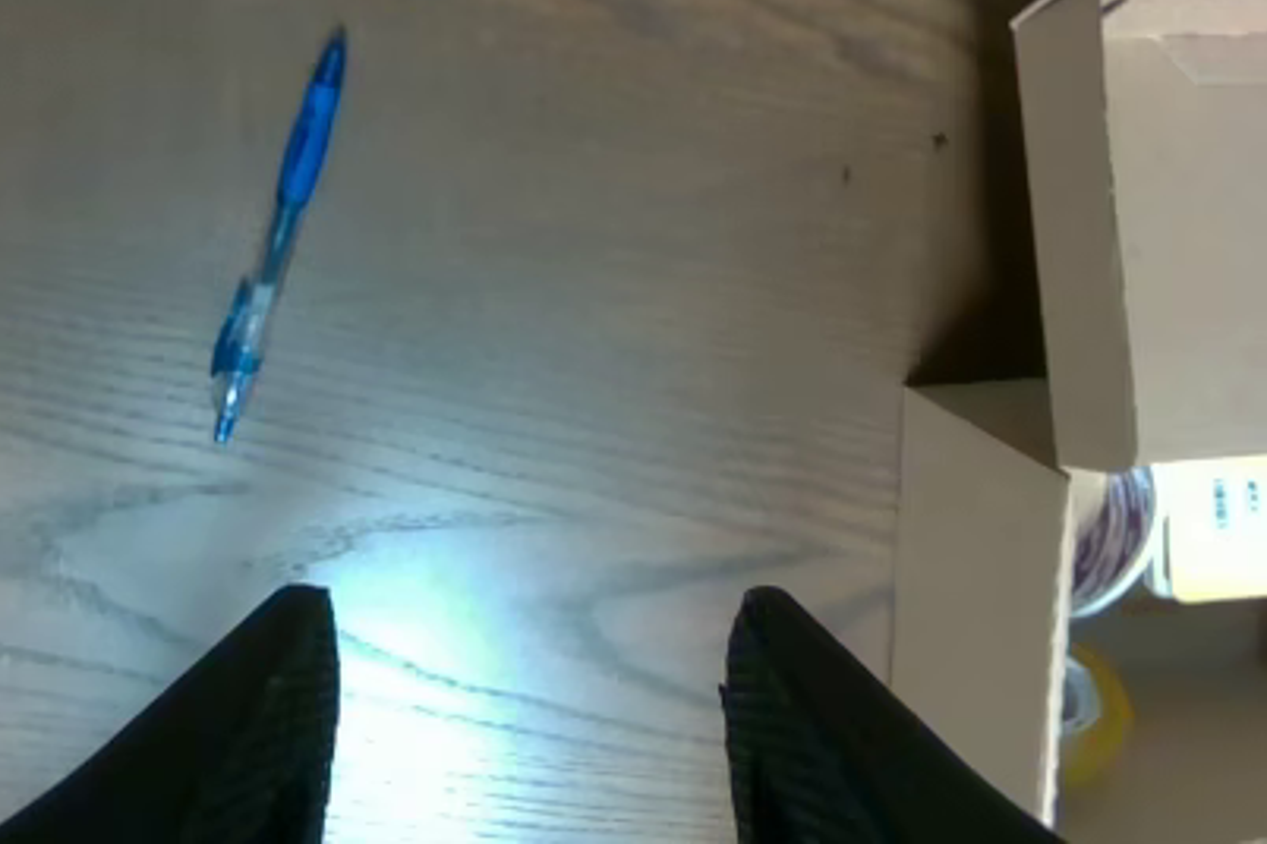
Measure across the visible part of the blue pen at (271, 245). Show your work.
Real size ≈ 14.5 cm
Edge pixels: (214, 427), (340, 28)
Size in the image = √((340 - 214)² + (427 - 28)²) = 418 px
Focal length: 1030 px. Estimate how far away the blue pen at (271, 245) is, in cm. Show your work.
Depth = focal length × real size / size in the image = 1030 × 14.5 / 418 = 35.7 cm
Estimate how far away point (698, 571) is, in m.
0.395
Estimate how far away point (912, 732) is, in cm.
6.6
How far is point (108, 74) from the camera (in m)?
0.336
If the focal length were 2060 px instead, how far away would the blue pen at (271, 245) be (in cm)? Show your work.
Depth = focal length × real size / size in the image = 2060 × 14.5 / 418 = 71.5 cm
